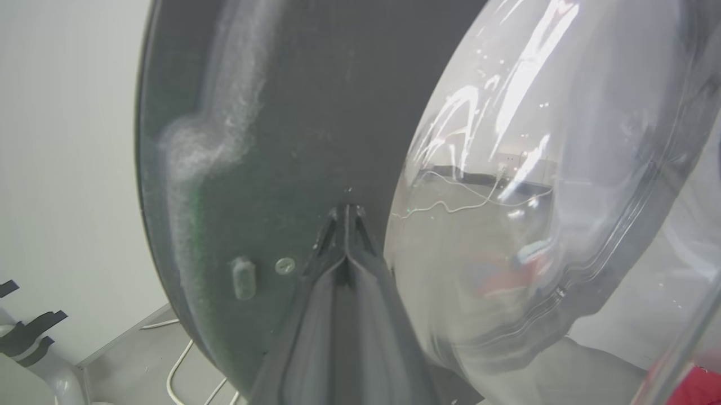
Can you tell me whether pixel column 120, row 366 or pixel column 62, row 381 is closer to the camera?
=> pixel column 62, row 381
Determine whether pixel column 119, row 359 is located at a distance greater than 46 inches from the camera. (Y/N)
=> N
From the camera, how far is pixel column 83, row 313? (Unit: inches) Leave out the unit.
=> 25.5
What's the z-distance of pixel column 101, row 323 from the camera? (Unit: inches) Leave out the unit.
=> 27.3
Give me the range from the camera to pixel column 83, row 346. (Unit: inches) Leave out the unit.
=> 26.7
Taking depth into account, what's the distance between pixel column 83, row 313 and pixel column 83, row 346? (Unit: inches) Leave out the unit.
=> 4.4
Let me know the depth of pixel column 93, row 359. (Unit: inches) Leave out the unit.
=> 29.0
